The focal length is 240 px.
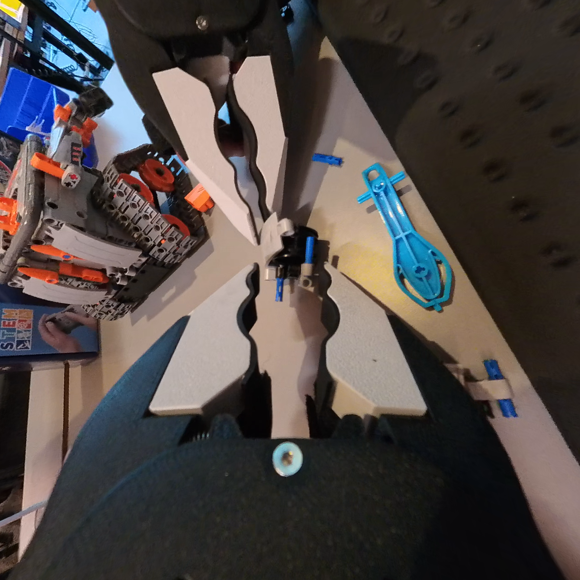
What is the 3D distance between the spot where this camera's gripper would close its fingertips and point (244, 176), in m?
0.12

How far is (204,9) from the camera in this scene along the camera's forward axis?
4.69 inches

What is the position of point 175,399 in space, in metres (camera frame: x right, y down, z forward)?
(-0.030, 0.029, 0.064)

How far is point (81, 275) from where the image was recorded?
0.715ft

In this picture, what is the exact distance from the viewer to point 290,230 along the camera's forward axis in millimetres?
145

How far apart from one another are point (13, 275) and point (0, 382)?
1.33m

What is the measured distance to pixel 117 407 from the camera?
6.2 centimetres

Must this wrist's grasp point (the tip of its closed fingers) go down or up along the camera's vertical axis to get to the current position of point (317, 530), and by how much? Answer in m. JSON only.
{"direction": "down", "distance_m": 0.055}

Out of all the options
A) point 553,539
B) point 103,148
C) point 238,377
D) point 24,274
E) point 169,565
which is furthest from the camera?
point 103,148

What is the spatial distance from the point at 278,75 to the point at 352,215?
0.09 m

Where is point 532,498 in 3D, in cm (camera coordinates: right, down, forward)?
(10.1, 8.7, 10.2)

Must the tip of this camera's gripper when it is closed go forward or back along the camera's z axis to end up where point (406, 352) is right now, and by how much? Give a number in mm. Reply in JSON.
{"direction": "back", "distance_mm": 74}

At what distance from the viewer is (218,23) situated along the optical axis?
122 millimetres

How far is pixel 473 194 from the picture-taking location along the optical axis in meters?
0.11

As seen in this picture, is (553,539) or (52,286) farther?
(52,286)

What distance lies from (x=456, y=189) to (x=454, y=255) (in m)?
0.03

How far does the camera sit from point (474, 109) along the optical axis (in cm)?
11.6

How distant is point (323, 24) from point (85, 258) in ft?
0.84

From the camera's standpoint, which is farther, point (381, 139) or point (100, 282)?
point (100, 282)

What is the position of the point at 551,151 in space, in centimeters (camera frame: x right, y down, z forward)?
(10.7, -5.6, 9.9)

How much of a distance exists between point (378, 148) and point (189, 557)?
19.6 cm

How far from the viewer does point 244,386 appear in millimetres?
69

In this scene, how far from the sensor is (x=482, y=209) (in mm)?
110

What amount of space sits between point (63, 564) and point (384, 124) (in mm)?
204

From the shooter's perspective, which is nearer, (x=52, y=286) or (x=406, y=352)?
(x=406, y=352)

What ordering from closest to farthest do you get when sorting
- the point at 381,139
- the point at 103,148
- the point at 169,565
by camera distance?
the point at 169,565 → the point at 381,139 → the point at 103,148

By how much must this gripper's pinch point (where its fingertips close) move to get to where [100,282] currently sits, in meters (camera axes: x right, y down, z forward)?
(-0.188, 0.008, 0.090)
